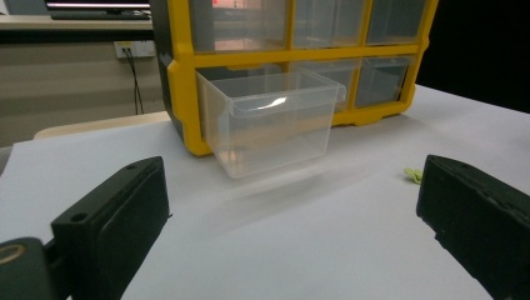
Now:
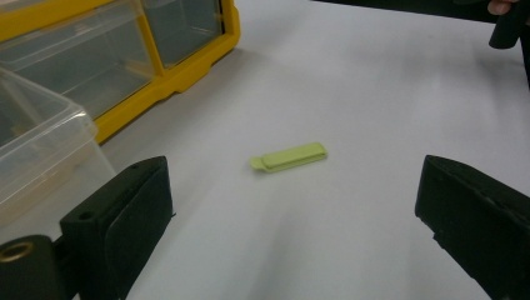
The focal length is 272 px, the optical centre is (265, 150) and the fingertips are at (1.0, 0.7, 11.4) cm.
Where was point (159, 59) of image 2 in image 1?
[354, 99]
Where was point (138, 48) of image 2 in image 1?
[346, 88]
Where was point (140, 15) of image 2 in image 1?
[357, 69]
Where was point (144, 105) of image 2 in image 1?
[333, 123]
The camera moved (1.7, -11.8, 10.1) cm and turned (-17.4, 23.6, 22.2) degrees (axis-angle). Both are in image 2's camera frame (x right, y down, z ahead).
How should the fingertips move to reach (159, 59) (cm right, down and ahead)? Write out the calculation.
In image 1: (354, 99)
Lens distortion: small
With the camera's turn undone = (354, 99) rotated by (17.4, -23.6, -22.2) degrees = (199, -2)
Shift in y = -2 - 59 = -61 px
Pixels from centre = -2 - 150 = -152 px
Depth = (focal length · move down - pixels from centre · move ahead) / shift = (272 · (-11.8) - (-152) · 10.1) / (-61) = (-3209.6 - (-1535.2)) / (-61) = -1674.4 / (-61) = 27.4 cm
Right of the camera = (x - centre x) · depth / focal length = (159 - 265) · 27.4 / 272 = -10.7 cm
Down from the camera = (y - centre y) · depth / focal length = (59 - 150) · 27.4 / 272 = -9.2 cm
From the fingertips = (right, down, depth) - fingertips = (-10.7, -9.2, 27.4) - (1.0, 0.7, 11.4) = (-11.7, -9.9, 16.0) cm
Between the fingers? no
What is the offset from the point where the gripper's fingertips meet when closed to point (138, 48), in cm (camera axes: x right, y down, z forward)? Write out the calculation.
In image 1: (346, 88)
Lens distortion: small
With the camera's turn undone = (346, 88) rotated by (17.4, -23.6, -22.2) degrees = (186, -13)
Shift in y = -13 - 48 = -61 px
Pixels from centre = -13 - 150 = -163 px
Depth = (focal length · move down - pixels from centre · move ahead) / shift = (272 · (-11.8) - (-163) · 10.1) / (-61) = (-3209.6 - (-1646.3)) / (-61) = -1563.3 / (-61) = 25.6 cm
Right of the camera ≈ -12.1 cm
Down from the camera ≈ -9.7 cm
From the fingertips = (right, down, depth) - fingertips = (-12.1, -9.7, 25.6) - (1.0, 0.7, 11.4) = (-13.1, -10.4, 14.2) cm
Between the fingers? no
